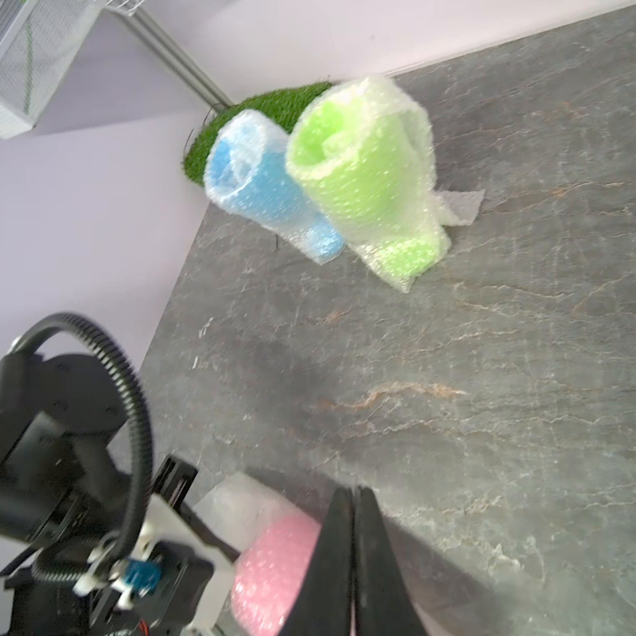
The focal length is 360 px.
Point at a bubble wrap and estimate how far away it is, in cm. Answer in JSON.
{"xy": [362, 151], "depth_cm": 25.7}
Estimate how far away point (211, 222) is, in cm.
69.3
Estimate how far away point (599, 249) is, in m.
0.307
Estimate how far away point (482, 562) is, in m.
0.277
